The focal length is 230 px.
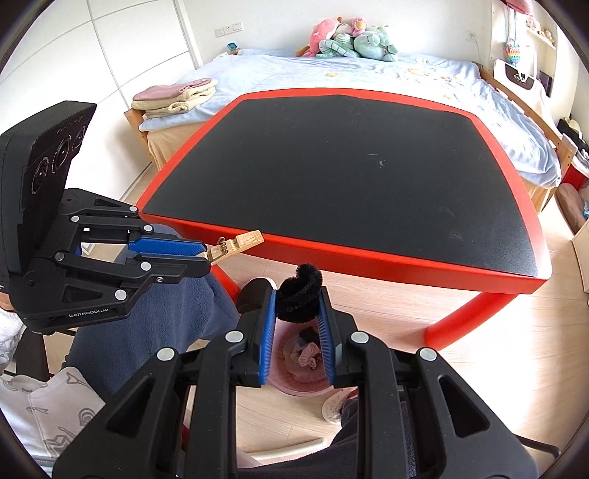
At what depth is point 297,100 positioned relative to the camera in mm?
495

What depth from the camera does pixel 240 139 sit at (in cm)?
41.5

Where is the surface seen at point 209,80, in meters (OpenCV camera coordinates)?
(-0.379, -0.706, 0.781)

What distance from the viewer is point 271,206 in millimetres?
291

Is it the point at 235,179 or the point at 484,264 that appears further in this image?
the point at 235,179

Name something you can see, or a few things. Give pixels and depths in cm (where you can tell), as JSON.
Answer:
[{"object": "bed", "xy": [331, 70], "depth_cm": 85.8}, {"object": "pink bin", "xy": [295, 383]}, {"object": "black fuzzy hair tie", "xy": [299, 295]}]

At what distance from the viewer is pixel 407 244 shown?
0.23 m

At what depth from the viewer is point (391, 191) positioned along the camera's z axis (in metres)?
0.28

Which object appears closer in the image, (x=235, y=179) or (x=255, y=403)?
(x=235, y=179)

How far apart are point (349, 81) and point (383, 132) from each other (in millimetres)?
566

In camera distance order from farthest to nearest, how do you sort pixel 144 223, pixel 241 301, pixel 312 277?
1. pixel 241 301
2. pixel 144 223
3. pixel 312 277

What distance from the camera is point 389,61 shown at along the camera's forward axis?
956mm

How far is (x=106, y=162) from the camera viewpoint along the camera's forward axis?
1.02m

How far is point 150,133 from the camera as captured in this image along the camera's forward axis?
85.6cm

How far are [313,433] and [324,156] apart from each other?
675 millimetres

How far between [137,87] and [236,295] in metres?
1.61

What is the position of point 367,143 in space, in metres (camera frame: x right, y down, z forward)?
(0.124, -0.161, 0.346)

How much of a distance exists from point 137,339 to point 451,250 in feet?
1.20
